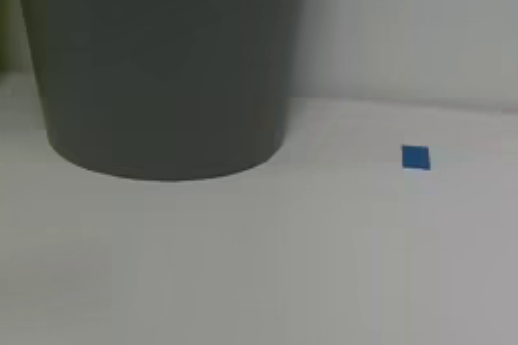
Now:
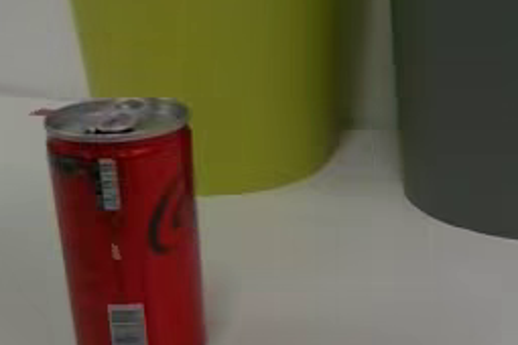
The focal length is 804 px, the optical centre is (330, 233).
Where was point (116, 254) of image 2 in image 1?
out of view
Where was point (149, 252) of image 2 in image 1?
out of view
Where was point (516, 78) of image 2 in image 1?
[135, 32]
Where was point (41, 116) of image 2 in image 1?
out of view
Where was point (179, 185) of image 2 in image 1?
out of view
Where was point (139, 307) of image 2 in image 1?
out of view
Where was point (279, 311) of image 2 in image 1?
out of view
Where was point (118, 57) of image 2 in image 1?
out of view
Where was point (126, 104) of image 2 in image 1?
out of view
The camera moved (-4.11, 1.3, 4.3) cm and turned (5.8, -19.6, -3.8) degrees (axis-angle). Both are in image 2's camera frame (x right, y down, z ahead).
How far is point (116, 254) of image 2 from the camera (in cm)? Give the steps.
Match in image 1: out of view, so can't triangulate
Depth: about 28.6 cm
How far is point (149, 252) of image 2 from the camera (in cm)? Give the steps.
Match in image 1: out of view, so can't triangulate
Depth: about 28.9 cm
